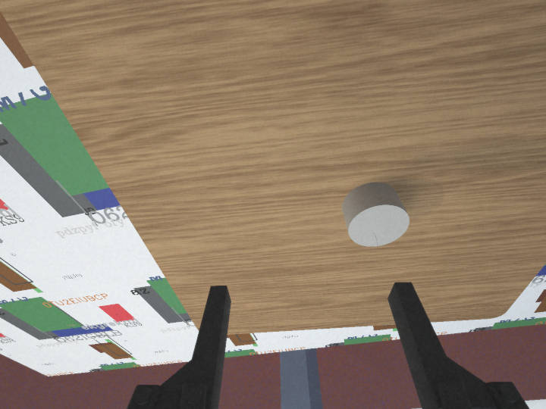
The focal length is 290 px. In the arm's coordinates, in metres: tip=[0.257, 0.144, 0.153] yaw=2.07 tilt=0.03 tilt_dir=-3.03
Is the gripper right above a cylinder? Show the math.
Cylinder: at (374, 214)
Spot straight below the gripper: (296, 177)
Gap right in the picture ≈ 0.045 m
Gap up in the picture ≈ -0.013 m
Picture right, in the arm's axes = (cos(yaw), sin(yaw)) = (cos(2.07), sin(2.07)) = (-0.479, 0.878)
Picture up, in the arm's axes = (-sin(yaw), cos(yaw)) = (-0.878, -0.479)
Move = gap right × picture right + gap up × picture up = 0.045 × (-0.479, 0.878) + (-0.013) × (-0.878, -0.479) = (-0.010, 0.046) m
New position = tip + move = (0.257, 0.144) + (-0.010, 0.046) = (0.247, 0.190) m
Distance to move = √((-0.010)² + 0.046²) = 0.047 m
Lined up (within 0.02 m)? 0.047 ≥ 0.02, so no
